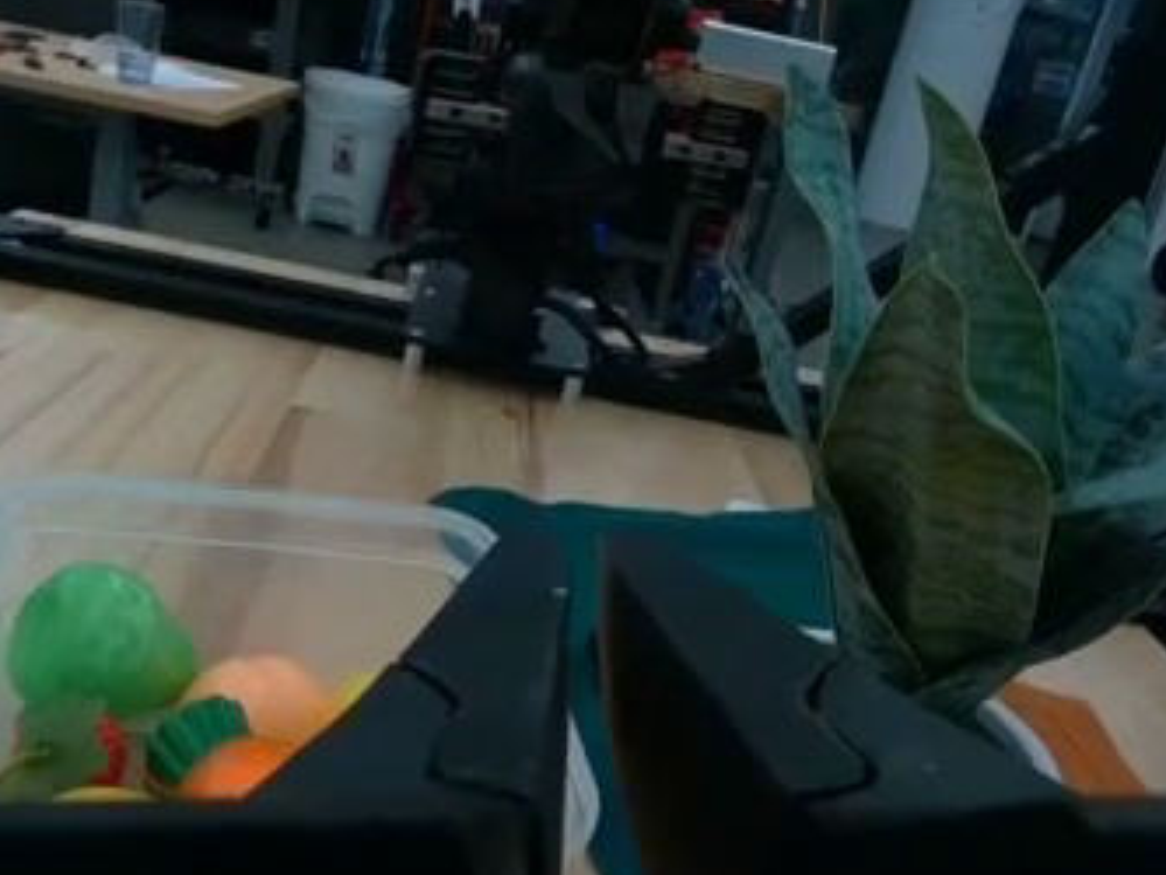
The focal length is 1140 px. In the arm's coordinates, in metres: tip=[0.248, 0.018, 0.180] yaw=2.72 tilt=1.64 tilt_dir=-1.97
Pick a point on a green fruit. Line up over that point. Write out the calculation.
Green fruit: pixel (103, 652)
Going straight down, the gripper lands: below the picture
Offset right in the picture ~ -0.095 m
Offset up in the picture ~ 0.202 m
Picture right, in the arm's axes = (cos(yaw), sin(yaw)) = (cos(2.72), sin(2.72)) = (-0.912, 0.409)
Picture up, in the arm's axes = (-sin(yaw), cos(yaw)) = (-0.409, -0.912)
Move = offset right * picture right + offset up * picture up = -0.095 * (-0.912, 0.409) + 0.202 * (-0.409, -0.912) = (0.004, -0.223) m
Target = tip + move = (0.248, 0.018) + (0.004, -0.223) = (0.252, -0.205) m
Length of the move = sqrt(0.004**2 + (-0.223)**2) = 0.223 m
Lined up already (within 0.02 m)? 0.223 >= 0.02, so no
